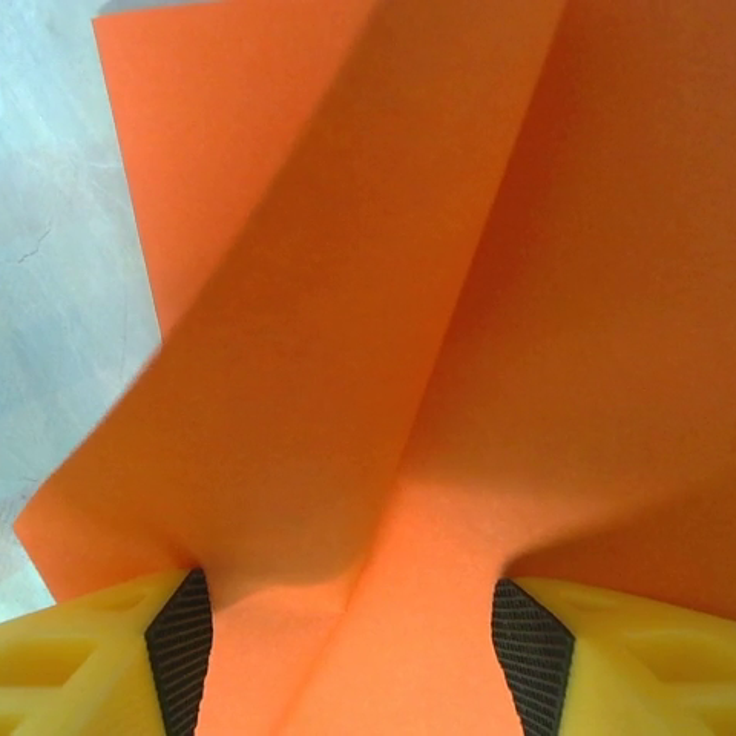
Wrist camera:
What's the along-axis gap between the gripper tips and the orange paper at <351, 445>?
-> 8 mm
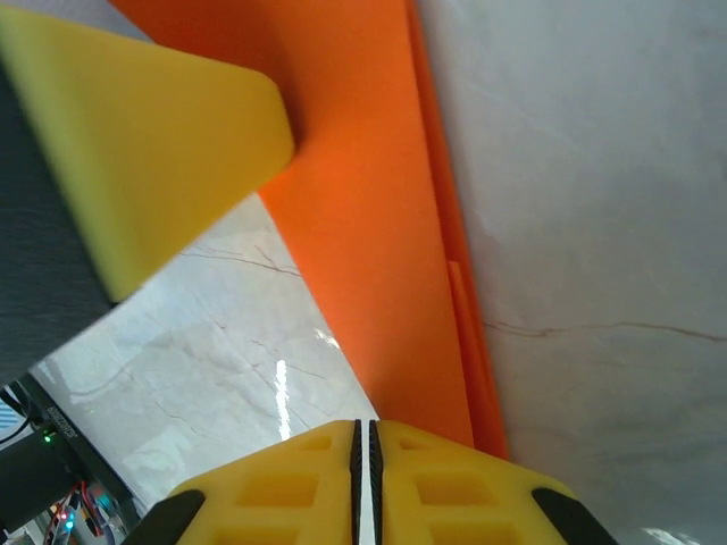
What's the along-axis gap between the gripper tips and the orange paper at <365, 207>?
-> 5 mm
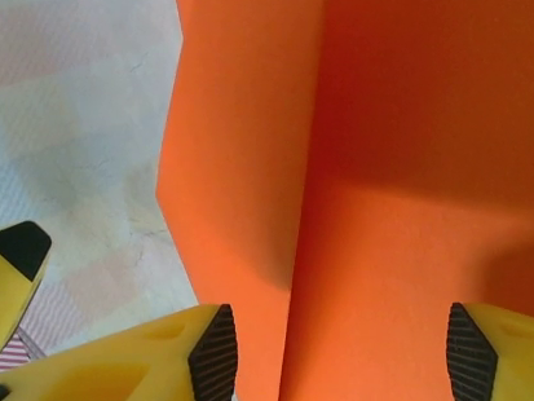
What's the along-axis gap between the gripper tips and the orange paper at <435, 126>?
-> 12 mm
